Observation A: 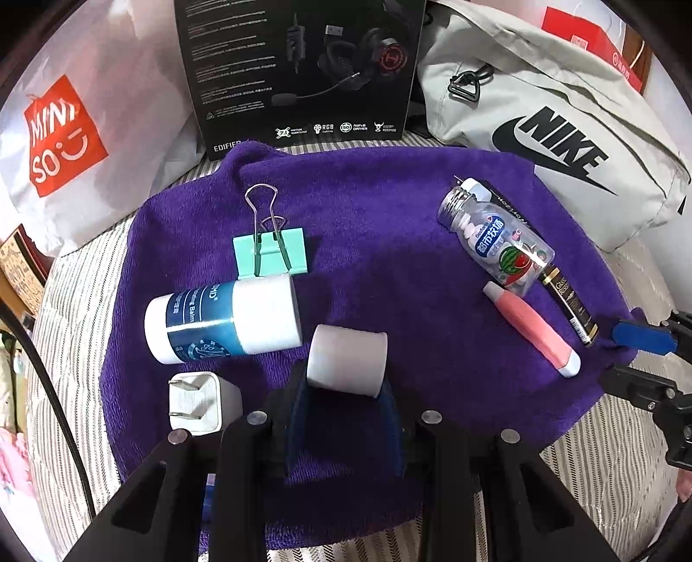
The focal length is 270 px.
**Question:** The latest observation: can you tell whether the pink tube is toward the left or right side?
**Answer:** right

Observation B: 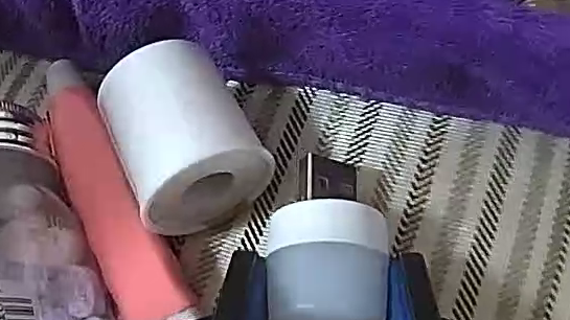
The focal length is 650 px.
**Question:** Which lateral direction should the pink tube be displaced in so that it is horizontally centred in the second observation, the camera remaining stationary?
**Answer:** right

